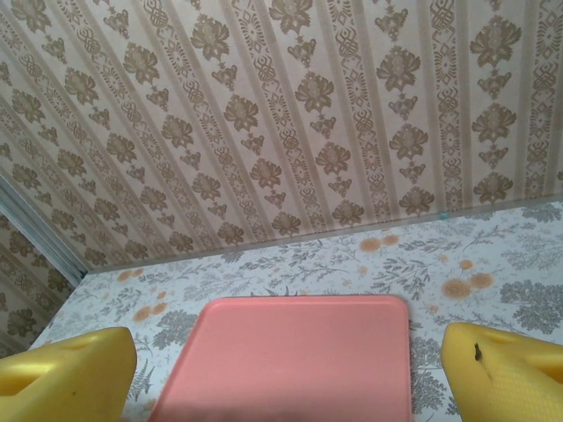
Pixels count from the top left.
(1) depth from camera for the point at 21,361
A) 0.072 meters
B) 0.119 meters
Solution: A)
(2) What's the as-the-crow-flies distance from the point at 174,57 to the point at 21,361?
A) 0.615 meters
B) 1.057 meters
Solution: A)
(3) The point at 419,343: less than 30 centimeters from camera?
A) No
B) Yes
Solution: A)
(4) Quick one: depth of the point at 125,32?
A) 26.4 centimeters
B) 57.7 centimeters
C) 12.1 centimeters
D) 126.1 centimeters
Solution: B)
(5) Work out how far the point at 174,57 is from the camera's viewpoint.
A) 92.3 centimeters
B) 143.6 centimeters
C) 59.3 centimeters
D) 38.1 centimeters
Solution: C)
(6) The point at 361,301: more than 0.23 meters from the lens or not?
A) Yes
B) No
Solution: A)
